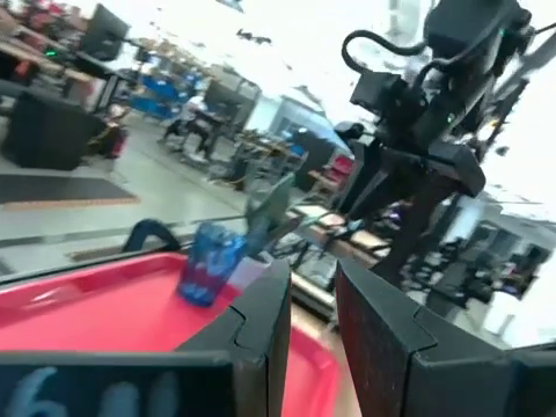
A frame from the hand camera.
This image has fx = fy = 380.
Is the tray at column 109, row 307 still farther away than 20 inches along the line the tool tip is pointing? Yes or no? no
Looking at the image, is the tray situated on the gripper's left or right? left
